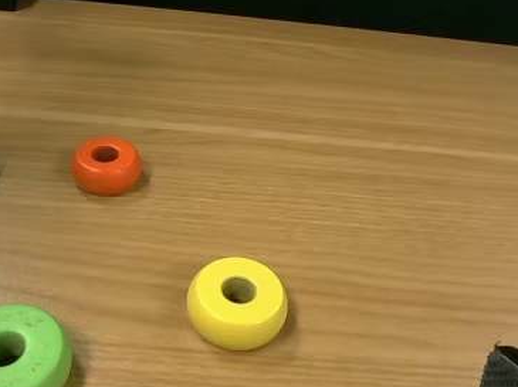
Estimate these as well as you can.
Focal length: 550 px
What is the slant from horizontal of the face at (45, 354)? Approximately 1 deg
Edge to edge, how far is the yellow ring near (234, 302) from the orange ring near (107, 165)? Approximately 9 cm
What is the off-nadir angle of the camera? Approximately 51 deg
